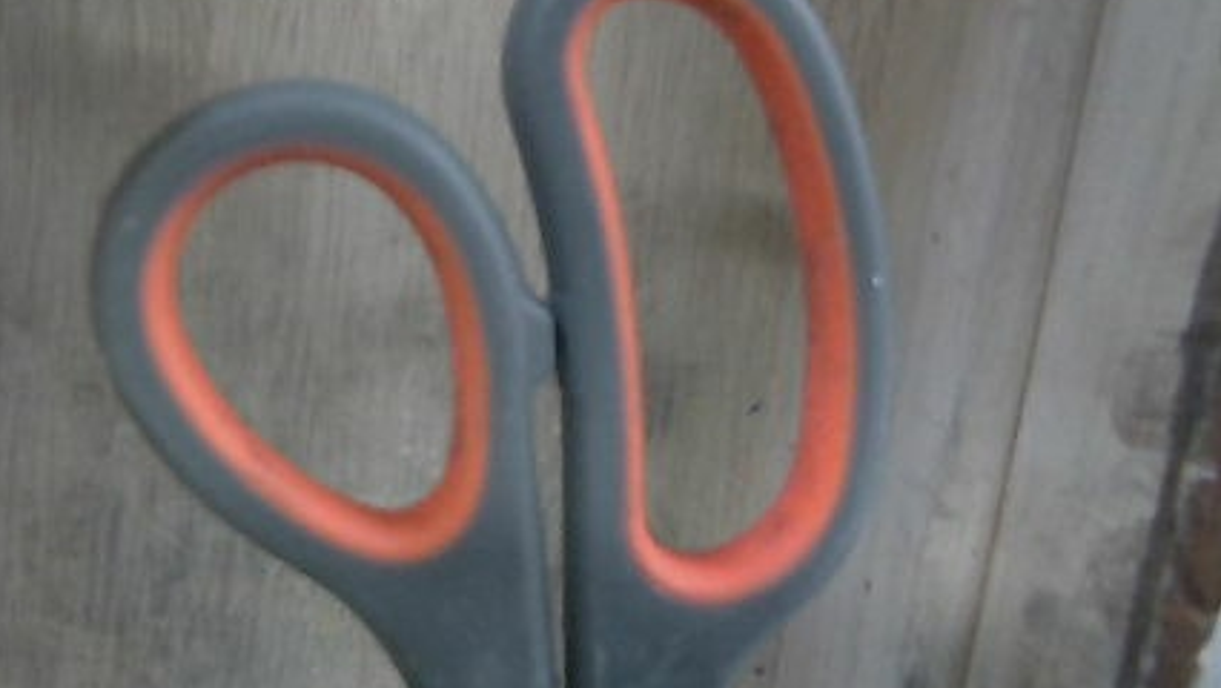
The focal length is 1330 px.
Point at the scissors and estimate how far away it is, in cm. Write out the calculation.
Pixel: (439, 574)
Endpoints: (324, 586), (879, 214)
Size in pixels = √((879 − 324)² + (586 − 214)²) = 668 px
Actual size ≈ 7.0 cm
Distance from the camera = focal length × actual size ÷ size in pixels = 1330 × 7.0 ÷ 668 = 13.9 cm
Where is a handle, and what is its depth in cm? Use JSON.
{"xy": [663, 617], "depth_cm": 13.5}
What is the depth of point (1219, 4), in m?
0.15
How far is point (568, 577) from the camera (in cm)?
13.6
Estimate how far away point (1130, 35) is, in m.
0.16
